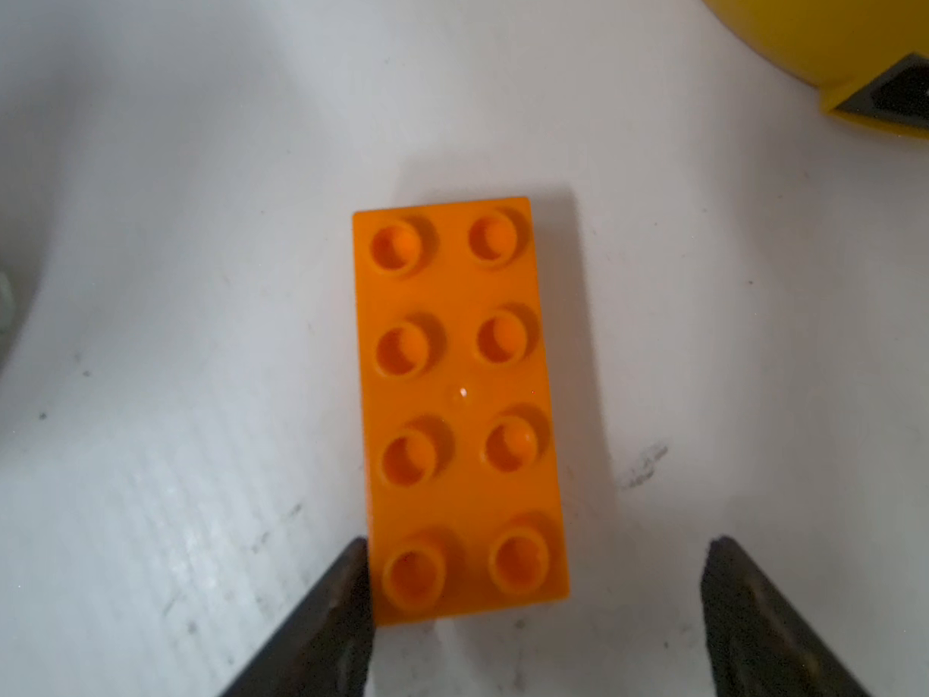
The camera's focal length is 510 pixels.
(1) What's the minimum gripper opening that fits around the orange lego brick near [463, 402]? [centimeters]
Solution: 3
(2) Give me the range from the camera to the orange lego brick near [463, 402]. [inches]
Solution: 3
